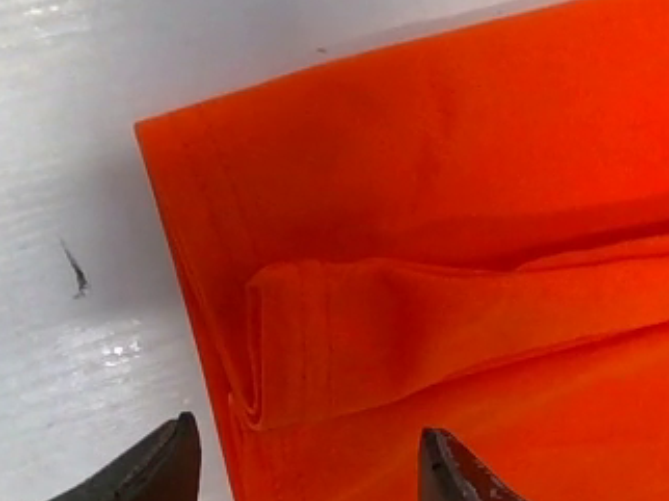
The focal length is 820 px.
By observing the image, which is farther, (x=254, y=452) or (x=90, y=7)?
(x=254, y=452)

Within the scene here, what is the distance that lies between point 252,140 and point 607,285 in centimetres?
9.7

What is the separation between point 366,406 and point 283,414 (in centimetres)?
2.2

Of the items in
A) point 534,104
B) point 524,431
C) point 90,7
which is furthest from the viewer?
point 524,431

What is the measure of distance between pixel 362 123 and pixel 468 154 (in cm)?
2.8

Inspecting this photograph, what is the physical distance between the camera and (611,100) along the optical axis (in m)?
0.21

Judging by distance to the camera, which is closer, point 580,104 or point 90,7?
point 90,7

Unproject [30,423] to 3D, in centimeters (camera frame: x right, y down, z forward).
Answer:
(-7.7, 4.4, 20.3)

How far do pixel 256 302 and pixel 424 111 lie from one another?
61 mm

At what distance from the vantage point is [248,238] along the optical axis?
199 millimetres

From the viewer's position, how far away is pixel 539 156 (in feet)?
0.68

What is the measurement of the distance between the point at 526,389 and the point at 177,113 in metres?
0.12

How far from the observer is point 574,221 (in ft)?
0.70

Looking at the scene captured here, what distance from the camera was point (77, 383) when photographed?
0.665ft

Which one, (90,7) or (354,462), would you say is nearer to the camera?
(90,7)

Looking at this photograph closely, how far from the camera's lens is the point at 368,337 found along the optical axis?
199mm

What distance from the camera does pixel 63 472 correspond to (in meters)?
0.21

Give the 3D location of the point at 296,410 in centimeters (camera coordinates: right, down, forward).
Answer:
(-1.0, 4.0, 20.0)

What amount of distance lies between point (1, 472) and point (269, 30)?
129mm

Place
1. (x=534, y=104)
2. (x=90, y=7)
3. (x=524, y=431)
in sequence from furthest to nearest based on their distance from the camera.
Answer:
(x=524, y=431) → (x=534, y=104) → (x=90, y=7)

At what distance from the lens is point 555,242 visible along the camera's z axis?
0.21 m

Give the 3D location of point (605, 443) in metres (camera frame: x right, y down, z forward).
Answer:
(0.080, 0.057, 0.235)

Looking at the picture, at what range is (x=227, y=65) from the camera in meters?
0.19
